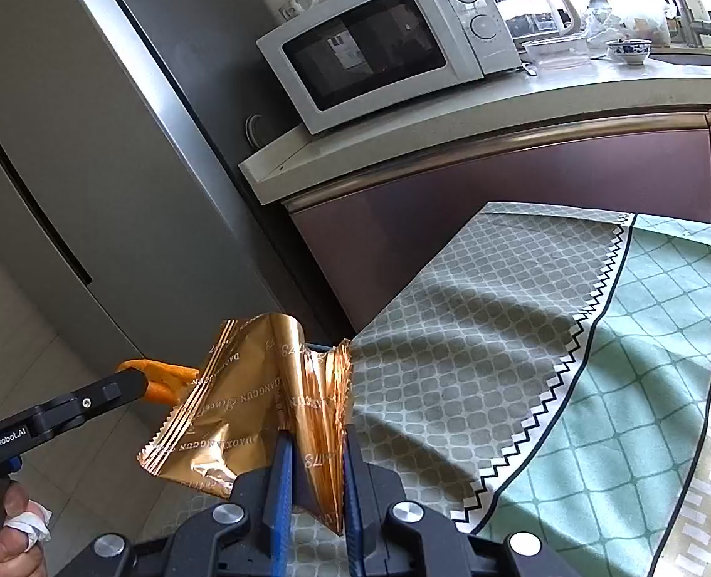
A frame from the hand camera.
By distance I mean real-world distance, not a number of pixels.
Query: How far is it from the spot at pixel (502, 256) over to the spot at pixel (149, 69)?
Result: Around 57.9 centimetres, point to point.
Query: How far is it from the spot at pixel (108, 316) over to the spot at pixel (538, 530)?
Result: Around 102.2 centimetres, point to point.
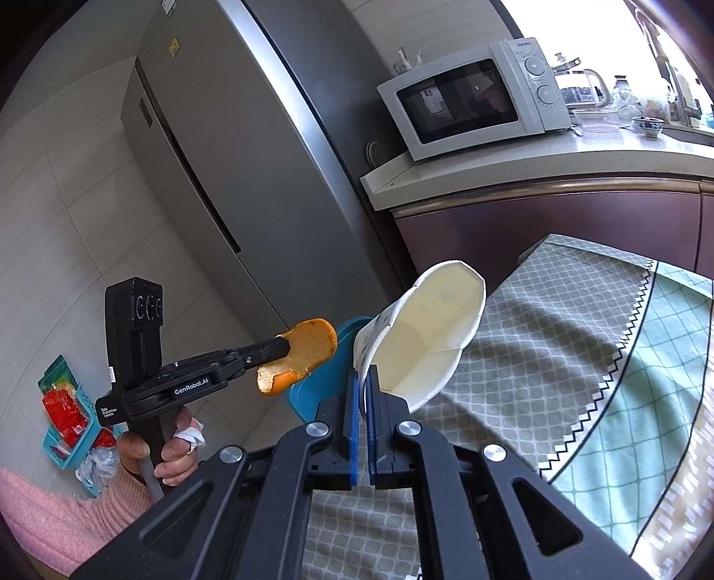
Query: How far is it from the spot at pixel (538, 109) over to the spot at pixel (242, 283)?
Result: Around 112.6 centimetres, point to point.
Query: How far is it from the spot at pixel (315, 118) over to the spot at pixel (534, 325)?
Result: Around 57.4 centimetres, point to point.
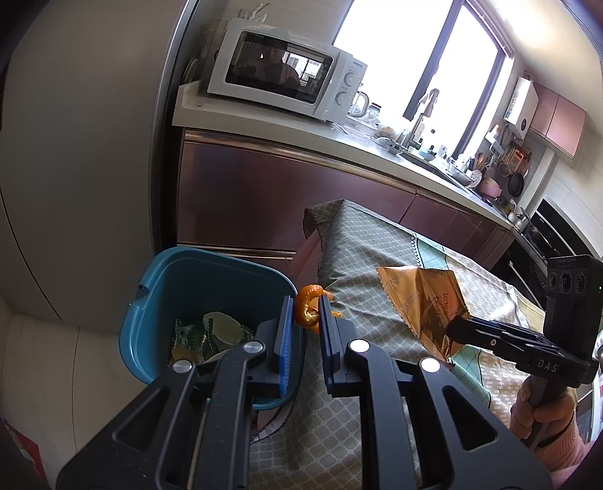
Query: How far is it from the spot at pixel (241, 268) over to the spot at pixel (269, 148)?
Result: Around 30.4 centimetres, point to point.
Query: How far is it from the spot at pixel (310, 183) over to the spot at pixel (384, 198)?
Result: Around 26.5 centimetres, point to point.
